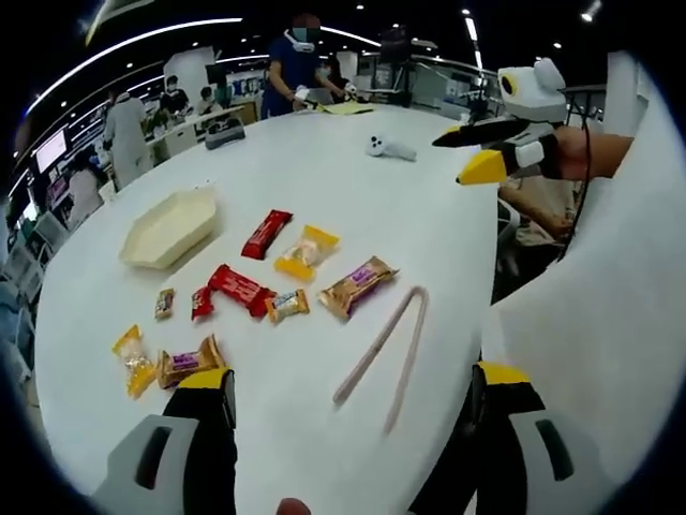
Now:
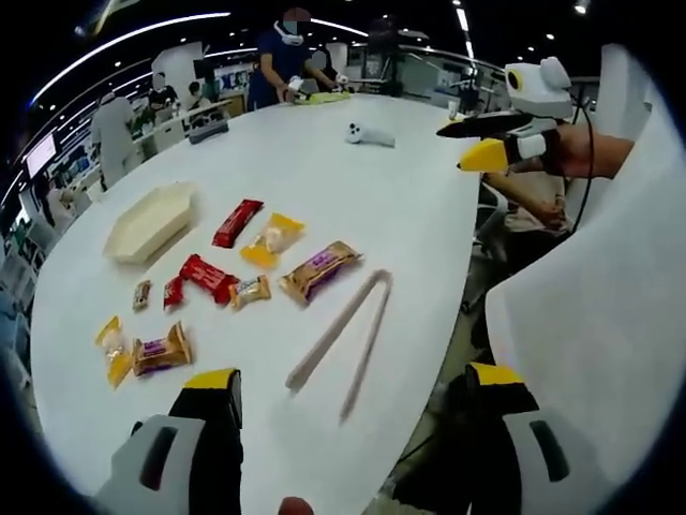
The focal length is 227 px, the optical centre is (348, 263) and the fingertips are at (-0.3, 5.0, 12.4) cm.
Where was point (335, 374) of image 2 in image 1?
[377, 388]
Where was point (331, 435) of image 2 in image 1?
[376, 446]
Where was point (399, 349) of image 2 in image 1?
[437, 362]
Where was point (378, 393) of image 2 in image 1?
[419, 405]
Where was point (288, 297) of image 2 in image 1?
[328, 312]
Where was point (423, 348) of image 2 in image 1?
[458, 361]
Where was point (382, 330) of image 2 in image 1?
[421, 346]
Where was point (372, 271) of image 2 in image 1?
[409, 288]
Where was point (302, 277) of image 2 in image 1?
[343, 292]
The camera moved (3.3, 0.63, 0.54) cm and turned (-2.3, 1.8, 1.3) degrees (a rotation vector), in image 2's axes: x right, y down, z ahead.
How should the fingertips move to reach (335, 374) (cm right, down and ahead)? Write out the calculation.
Same point in image 1: (377, 388)
Lens distortion: too large to triangulate
Depth: about 16.7 cm
Right of the camera: about -1.1 cm
Down from the camera: about 8.9 cm
Offset = (right, down, depth) - fingertips = (-1.1, 8.9, 16.7) - (-0.3, 5.0, 12.4) = (-0.8, 3.9, 4.3) cm
Would closing now pinch that exact spot? no
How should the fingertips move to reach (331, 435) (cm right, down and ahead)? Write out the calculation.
Same point in image 1: (376, 446)
Lens distortion: too large to triangulate
Depth: about 13.4 cm
Right of the camera: about -1.3 cm
Down from the camera: about 12.8 cm
Offset = (right, down, depth) - fingertips = (-1.3, 12.8, 13.4) - (-0.3, 5.0, 12.4) = (-1.0, 7.8, 1.0) cm
Would closing now pinch that exact spot? no
